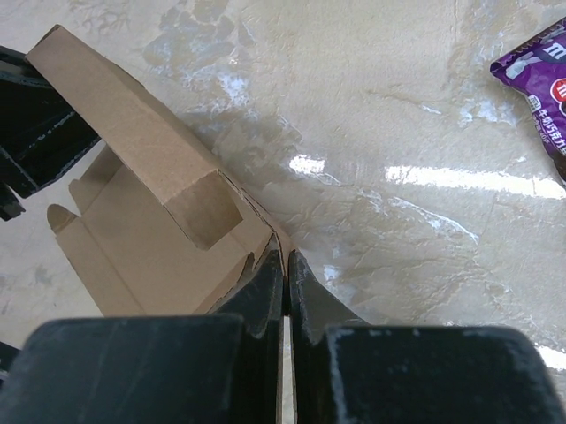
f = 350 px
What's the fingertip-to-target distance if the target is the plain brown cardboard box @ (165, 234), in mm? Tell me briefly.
About 113 millimeters.
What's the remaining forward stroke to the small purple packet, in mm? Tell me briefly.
The small purple packet: 76 millimeters.
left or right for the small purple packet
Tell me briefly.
Should be right.
